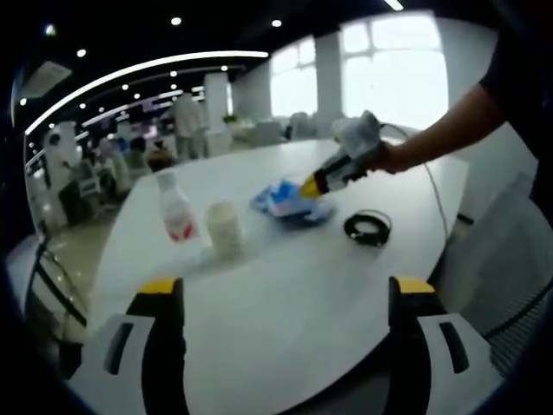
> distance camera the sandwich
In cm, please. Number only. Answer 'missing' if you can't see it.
missing
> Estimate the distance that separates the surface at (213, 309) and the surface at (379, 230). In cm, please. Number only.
35.8
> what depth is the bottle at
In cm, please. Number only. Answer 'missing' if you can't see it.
25.6
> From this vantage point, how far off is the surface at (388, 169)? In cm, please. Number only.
28.9
